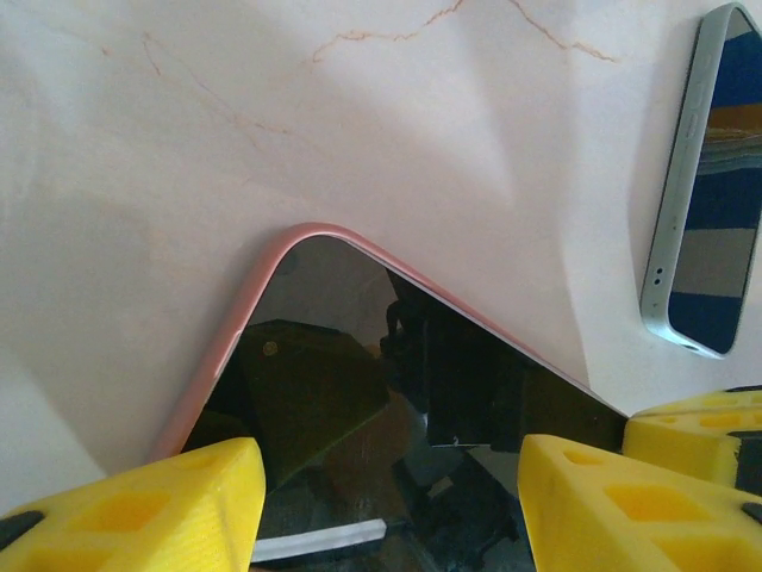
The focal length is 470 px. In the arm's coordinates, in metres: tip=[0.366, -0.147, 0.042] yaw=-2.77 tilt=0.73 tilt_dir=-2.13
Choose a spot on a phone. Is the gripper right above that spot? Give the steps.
Phone: pixel (705, 237)
Spot straight below the gripper: (343, 434)
Offset right in the picture ~ 0.175 m
Offset up in the picture ~ 0.049 m
Picture right, in the arm's axes = (cos(yaw), sin(yaw)) = (cos(-2.77), sin(-2.77)) = (-0.932, -0.363)
Picture up, in the arm's axes = (-sin(yaw), cos(yaw)) = (0.363, -0.932)
Move = offset right * picture right + offset up * picture up = 0.175 * (-0.932, -0.363) + 0.049 * (0.363, -0.932) = (-0.145, -0.109) m
Target = tip + move = (0.366, -0.147) + (-0.145, -0.109) = (0.221, -0.256) m
Distance to move = sqrt((-0.145)**2 + (-0.109)**2) = 0.181 m
Lined up (within 0.02 m)? 0.181 >= 0.02, so no
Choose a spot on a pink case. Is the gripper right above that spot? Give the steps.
Pink case: pixel (175, 431)
Spot straight below the gripper: (343, 434)
Offset right in the picture ~ -0.035 m
Offset up in the picture ~ 0.006 m
Picture right, in the arm's axes = (cos(yaw), sin(yaw)) = (cos(-2.77), sin(-2.77)) = (-0.932, -0.363)
Picture up, in the arm's axes = (-sin(yaw), cos(yaw)) = (0.363, -0.932)
Move = offset right * picture right + offset up * picture up = -0.035 * (-0.932, -0.363) + 0.006 * (0.363, -0.932) = (0.035, 0.007) m
Target = tip + move = (0.366, -0.147) + (0.035, 0.007) = (0.401, -0.140) m
Distance to move = sqrt(0.035**2 + 0.007**2) = 0.036 m
Lined up (within 0.02 m)? 0.036 >= 0.02, so no
